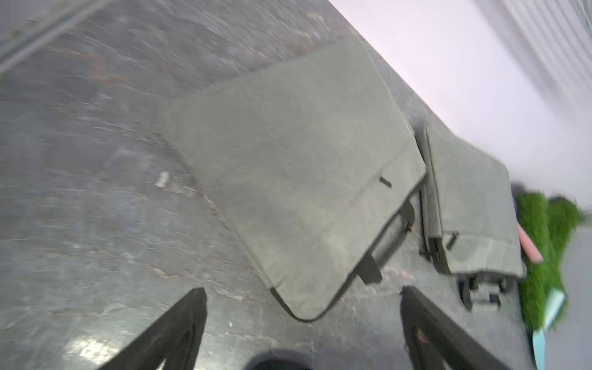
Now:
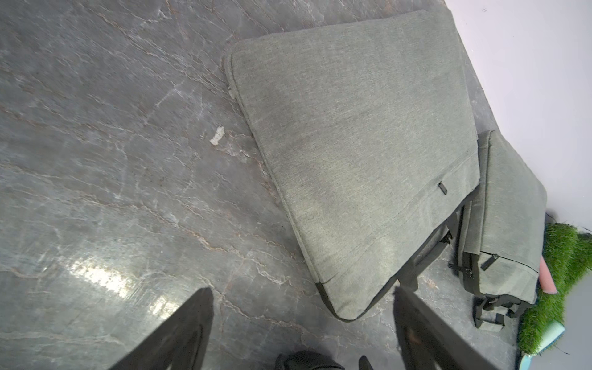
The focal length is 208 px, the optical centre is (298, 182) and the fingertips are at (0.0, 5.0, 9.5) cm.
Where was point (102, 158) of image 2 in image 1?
[61, 216]
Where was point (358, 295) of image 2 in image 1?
[314, 294]
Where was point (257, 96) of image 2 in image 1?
[188, 140]
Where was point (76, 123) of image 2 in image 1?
[37, 193]
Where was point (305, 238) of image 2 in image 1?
[250, 249]
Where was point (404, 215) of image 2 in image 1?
[347, 212]
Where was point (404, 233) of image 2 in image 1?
[351, 229]
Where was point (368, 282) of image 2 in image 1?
[325, 280]
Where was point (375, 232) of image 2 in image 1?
[319, 232]
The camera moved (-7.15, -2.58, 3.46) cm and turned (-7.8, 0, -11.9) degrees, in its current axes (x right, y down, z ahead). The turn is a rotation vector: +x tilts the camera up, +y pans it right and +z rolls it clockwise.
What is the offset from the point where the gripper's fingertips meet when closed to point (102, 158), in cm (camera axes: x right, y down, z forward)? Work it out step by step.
Match in image 1: (61, 216)
Lens distortion: small
With the camera's turn undone = (61, 216) rotated by (7.8, 0, 11.9) degrees = (61, 138)
Parallax in x = 61 - 102 = -41 px
Pixels from centre = 61 - 298 = -237 px
Depth = (focal length · move right - pixels from centre · move ahead) / parallax = (208 · (-7.15) - (-237) · 3.46) / (-41) = (-1487.2 - (-820.02)) / (-41) = -667.18 / (-41) = 16.3 cm
Right of the camera ≈ -15.5 cm
Down from the camera ≈ -1.8 cm
From the fingertips = (right, down, depth) - fingertips = (-15.5, -1.8, 16.3) - (0.0, 5.0, 9.5) = (-15.5, -6.8, 6.8) cm
If I closed now, would that point be between the fingertips? no
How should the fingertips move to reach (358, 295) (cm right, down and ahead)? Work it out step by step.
Match in image 1: (314, 294)
Lens distortion: small
With the camera's turn undone = (314, 294) rotated by (7.8, 0, 11.9) degrees = (294, 261)
Parallax in x = 294 - 358 = -64 px
Pixels from centre = 294 - 298 = -4 px
Depth = (focal length · move right - pixels from centre · move ahead) / parallax = (208 · (-7.15) - (-4) · 3.46) / (-64) = (-1487.2 - (-13.84)) / (-64) = -1473.36 / (-64) = 23.0 cm
Right of the camera ≈ 6.7 cm
Down from the camera ≈ 11.7 cm
From the fingertips = (right, down, depth) - fingertips = (6.7, 11.7, 23.0) - (0.0, 5.0, 9.5) = (6.7, 6.7, 13.5) cm
If I closed now, would that point be between the fingertips? no
